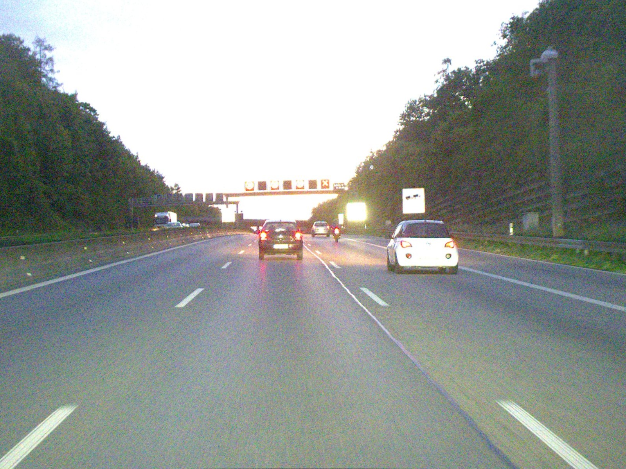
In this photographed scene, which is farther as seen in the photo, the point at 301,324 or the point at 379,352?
the point at 301,324

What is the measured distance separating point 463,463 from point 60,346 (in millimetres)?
8175

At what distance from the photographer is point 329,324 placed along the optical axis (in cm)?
1877

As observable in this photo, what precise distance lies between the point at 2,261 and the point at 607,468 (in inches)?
863

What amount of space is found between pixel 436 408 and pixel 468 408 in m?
0.25

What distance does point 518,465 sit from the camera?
8.27m

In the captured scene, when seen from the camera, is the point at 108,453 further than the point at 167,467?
Yes

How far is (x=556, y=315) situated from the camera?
20476mm

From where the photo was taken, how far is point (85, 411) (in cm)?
1052

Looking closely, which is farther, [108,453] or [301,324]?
[301,324]

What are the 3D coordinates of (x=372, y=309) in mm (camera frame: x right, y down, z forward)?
(967, 1209, 21694)

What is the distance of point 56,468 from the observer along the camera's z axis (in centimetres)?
809

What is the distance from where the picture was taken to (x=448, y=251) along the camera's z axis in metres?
34.5

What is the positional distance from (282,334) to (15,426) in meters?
7.72

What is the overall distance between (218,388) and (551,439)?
3624mm

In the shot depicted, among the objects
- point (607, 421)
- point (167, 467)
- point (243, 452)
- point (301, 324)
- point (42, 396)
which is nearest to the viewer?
point (167, 467)

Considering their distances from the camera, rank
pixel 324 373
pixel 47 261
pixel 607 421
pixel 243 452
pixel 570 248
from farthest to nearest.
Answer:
pixel 570 248 > pixel 47 261 > pixel 324 373 > pixel 607 421 > pixel 243 452

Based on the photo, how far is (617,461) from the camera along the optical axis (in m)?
8.44

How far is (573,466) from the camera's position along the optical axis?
821cm

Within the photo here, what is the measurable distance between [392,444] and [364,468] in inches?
35.4

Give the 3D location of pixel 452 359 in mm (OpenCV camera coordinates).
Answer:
(1481, 1319, 14266)

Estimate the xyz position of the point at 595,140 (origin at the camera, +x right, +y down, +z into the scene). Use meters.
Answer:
(13.56, -4.49, 64.41)

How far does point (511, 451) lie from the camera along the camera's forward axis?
8776 mm
